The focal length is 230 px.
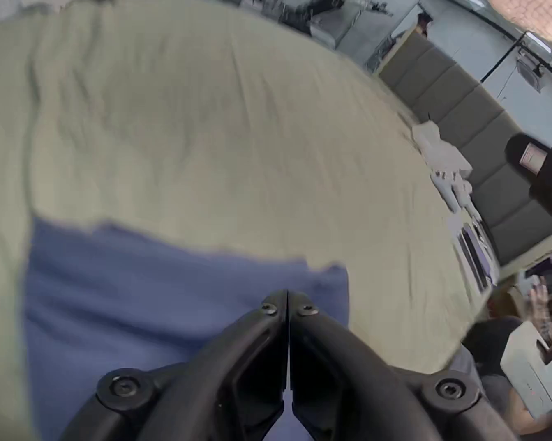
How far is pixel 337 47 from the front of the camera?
2.763m

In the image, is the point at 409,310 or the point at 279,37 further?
the point at 279,37

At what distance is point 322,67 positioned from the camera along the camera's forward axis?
0.604 meters

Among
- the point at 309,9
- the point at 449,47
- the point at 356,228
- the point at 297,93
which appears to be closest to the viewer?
the point at 356,228

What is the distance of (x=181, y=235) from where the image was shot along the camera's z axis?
182 millimetres

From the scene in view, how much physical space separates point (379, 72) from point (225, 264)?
1.320 metres

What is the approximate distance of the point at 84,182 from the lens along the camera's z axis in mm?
153

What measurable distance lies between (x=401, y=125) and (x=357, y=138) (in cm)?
40.1

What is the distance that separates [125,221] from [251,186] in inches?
5.07

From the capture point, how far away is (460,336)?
284 mm

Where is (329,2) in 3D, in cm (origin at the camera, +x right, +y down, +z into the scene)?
(54.0, -231.6, 169.5)

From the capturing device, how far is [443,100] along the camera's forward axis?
2.384 ft

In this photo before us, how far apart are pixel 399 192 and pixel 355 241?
0.682 feet

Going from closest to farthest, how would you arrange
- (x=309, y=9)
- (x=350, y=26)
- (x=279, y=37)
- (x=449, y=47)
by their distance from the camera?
(x=279, y=37) < (x=309, y=9) < (x=350, y=26) < (x=449, y=47)

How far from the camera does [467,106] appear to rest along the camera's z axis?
64.1cm

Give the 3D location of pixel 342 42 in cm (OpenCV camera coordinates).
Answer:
(95.7, -256.8, 261.9)

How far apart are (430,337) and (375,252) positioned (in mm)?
153

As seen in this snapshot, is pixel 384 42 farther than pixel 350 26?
No

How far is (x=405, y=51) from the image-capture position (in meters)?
0.842

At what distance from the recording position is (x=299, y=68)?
49.5 centimetres

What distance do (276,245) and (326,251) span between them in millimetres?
61

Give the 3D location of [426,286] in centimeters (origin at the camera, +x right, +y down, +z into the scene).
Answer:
(22.8, 10.9, 30.3)

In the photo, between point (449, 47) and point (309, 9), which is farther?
point (449, 47)
